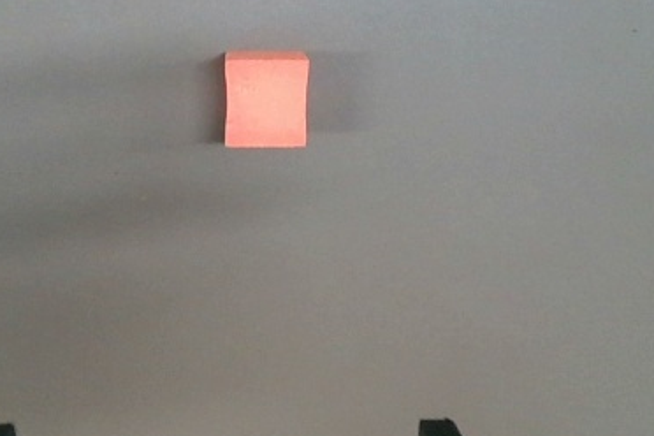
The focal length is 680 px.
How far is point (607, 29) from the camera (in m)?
0.526
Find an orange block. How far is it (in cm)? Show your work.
Position in the image: (266, 83)
Opposite edges: (267, 51), (267, 146)
Size in the image = 146 - 51 = 95 px
Actual size ≈ 6.9 cm
Depth = focal length * actual size / size in the image = 680 * 6.9 / 95 = 49.4 cm
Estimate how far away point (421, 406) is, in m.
0.625
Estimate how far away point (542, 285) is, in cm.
59.1
